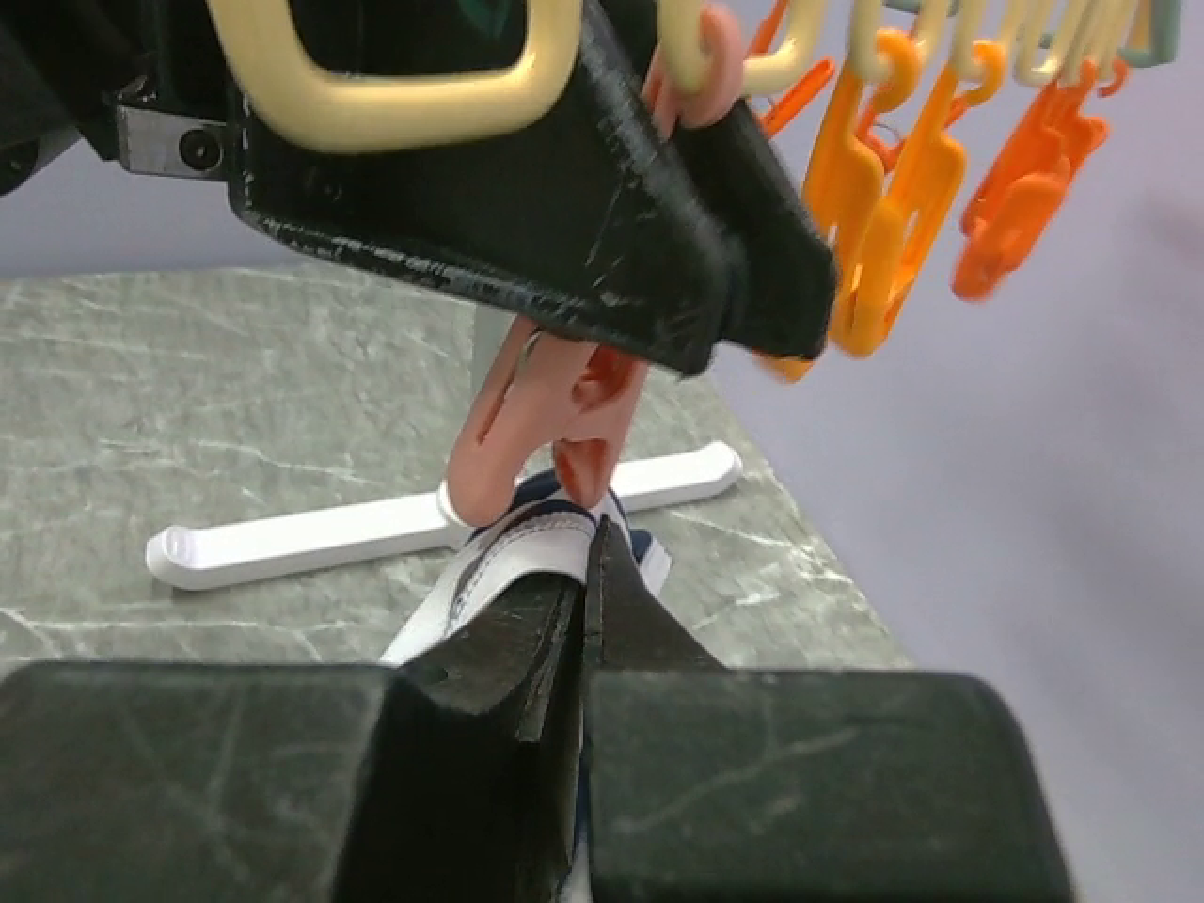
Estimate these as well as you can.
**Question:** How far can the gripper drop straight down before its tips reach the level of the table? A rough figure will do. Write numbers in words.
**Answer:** twenty-six centimetres

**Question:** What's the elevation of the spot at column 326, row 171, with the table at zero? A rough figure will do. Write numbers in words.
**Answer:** thirty-two centimetres

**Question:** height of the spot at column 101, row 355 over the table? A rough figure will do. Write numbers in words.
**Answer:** zero centimetres

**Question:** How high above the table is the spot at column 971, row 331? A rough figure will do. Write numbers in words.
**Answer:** eighteen centimetres

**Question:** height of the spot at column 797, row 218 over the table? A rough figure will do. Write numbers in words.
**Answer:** thirty-four centimetres

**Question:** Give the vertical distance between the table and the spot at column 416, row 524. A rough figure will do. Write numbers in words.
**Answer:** two centimetres

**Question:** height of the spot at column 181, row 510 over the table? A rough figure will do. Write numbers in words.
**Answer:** zero centimetres

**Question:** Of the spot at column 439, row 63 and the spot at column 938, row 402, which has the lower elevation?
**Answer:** the spot at column 938, row 402

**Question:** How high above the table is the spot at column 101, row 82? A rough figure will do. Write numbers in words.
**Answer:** thirty-three centimetres

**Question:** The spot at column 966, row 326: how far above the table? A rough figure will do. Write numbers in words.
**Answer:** eighteen centimetres

